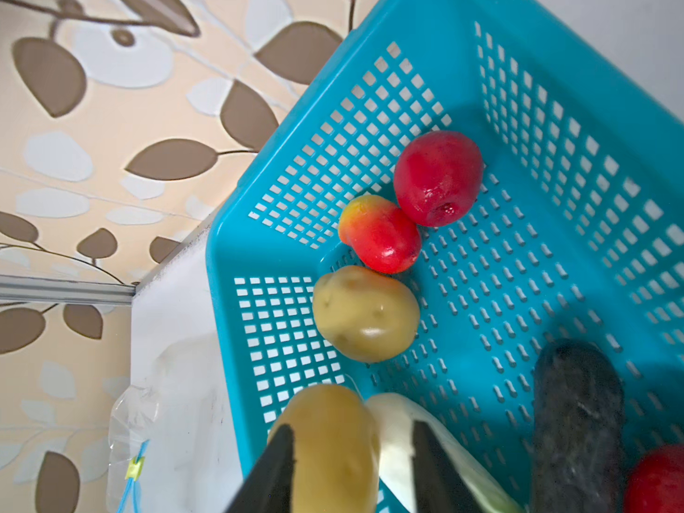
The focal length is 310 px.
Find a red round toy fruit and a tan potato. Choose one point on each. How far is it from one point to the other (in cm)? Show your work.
Red round toy fruit: pixel (439, 167), depth ≈ 19.6 cm
Tan potato: pixel (364, 305), depth ≈ 23.5 cm
Gap across the image ≈ 9.7 cm
Depth gap = 23.5 − 19.6 = 3.9 cm
Straight-line distance = √(gap across the image² + depth gap²) = √(9.7² + 3.9²) = 10.5 cm
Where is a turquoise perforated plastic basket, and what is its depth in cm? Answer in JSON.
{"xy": [617, 241], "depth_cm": 15.2}
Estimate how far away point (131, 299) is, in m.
0.72
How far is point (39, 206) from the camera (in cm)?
43.6
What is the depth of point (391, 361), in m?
0.27
